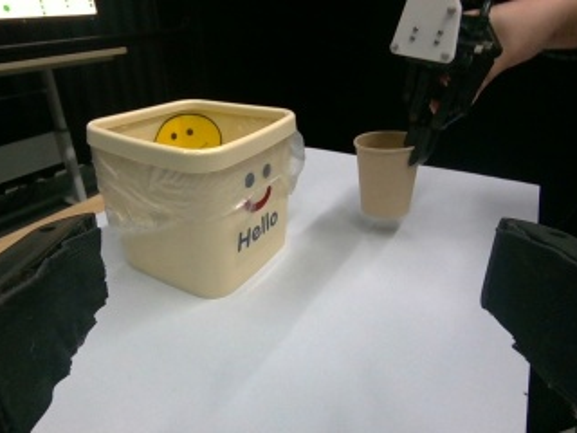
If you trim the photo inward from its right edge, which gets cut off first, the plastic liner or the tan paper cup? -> The tan paper cup
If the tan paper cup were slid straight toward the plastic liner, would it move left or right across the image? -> Left
